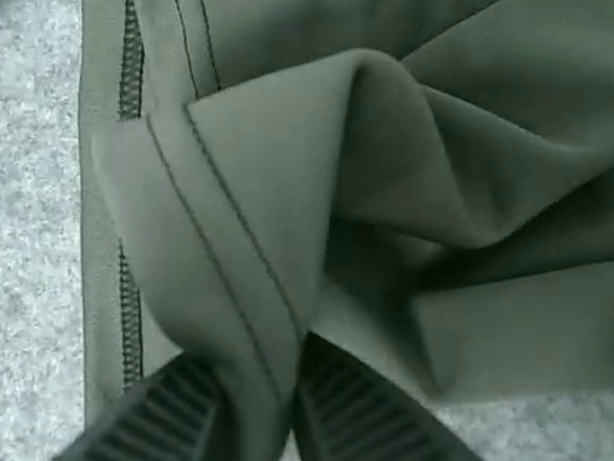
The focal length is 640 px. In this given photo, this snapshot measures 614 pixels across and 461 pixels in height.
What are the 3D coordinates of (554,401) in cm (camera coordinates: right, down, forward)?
(7.3, 5.0, 19.1)

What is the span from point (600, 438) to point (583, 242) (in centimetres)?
6.7

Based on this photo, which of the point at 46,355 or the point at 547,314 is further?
the point at 46,355

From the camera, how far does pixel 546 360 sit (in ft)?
0.530

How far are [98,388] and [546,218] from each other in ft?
0.437

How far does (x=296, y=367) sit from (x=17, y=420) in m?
0.125

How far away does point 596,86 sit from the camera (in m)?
0.157

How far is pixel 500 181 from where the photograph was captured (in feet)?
0.520

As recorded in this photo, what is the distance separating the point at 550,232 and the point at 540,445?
2.74 inches

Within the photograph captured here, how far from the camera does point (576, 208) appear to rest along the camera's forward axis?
0.165 meters

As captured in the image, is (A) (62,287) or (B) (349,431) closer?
(B) (349,431)

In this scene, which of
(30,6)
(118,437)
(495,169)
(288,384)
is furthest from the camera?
(30,6)

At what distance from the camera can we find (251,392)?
0.117 meters

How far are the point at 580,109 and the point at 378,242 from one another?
5.9 centimetres

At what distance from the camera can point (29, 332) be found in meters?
0.197

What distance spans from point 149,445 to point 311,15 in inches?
4.46

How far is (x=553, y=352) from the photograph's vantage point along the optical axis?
0.529 ft

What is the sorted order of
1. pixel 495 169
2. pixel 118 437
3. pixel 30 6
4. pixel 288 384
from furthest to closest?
pixel 30 6 > pixel 495 169 > pixel 288 384 > pixel 118 437

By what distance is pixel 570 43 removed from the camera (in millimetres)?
157

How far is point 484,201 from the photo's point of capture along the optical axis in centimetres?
15.9

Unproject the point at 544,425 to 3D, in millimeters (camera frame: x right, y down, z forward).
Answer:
(70, 58, 192)

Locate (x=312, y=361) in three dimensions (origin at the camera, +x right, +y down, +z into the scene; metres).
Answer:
(0.001, 0.024, 0.121)
